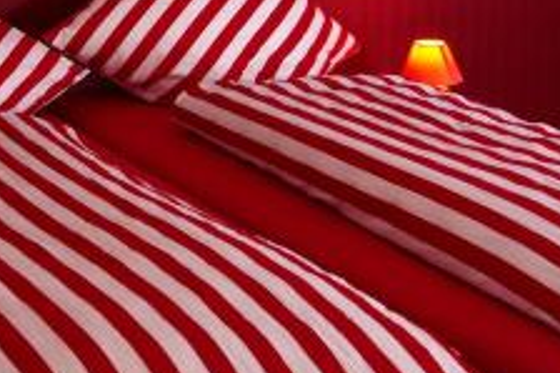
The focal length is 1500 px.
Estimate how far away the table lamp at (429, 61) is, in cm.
448.0
